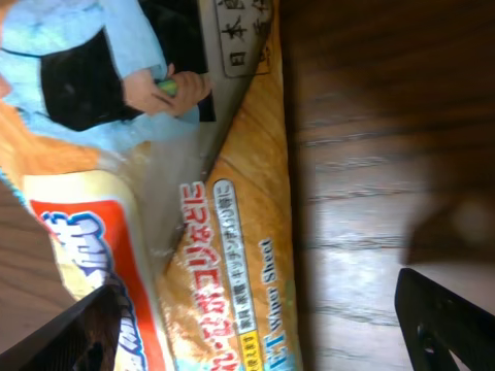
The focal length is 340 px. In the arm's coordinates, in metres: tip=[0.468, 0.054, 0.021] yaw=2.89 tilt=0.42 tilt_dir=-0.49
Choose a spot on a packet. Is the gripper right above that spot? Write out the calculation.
Packet: at (108, 96)
Going straight down, the gripper lands at: (245, 306)
Error right in the image ≈ -0.031 m
Error up in the image ≈ 0.058 m
Image right, in the arm's axes = (cos(yaw), sin(yaw)) = (cos(2.89), sin(2.89)) = (-0.969, 0.249)
Image up, in the arm's axes = (-sin(yaw), cos(yaw)) = (-0.249, -0.969)
Move = error right × image right + error up × image up = -0.031 × (-0.969, 0.249) + 0.058 × (-0.249, -0.969) = (0.016, -0.064) m
Target = tip + move = (0.468, 0.054) + (0.016, -0.064) = (0.484, -0.010) m
Distance to move = √(0.016² + (-0.064)²) = 0.066 m
Lined up (within 0.02 m)? 0.066 ≥ 0.02, so no
